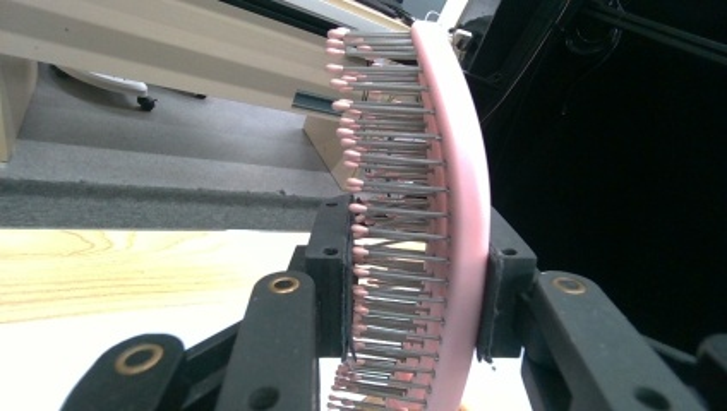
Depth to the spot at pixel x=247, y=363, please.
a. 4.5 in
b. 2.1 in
b.
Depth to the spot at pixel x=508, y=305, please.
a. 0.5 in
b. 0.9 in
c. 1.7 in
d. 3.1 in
d.
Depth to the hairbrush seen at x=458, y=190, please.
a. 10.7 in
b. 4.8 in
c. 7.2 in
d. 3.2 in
d.
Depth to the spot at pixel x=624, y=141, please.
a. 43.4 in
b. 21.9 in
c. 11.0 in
a.
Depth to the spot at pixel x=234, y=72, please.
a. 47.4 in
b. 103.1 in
a.
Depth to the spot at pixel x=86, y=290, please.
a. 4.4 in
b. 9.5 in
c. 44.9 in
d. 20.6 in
b.
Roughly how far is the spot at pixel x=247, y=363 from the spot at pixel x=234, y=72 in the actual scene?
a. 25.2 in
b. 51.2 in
b.
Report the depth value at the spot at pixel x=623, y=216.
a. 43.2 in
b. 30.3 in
a.
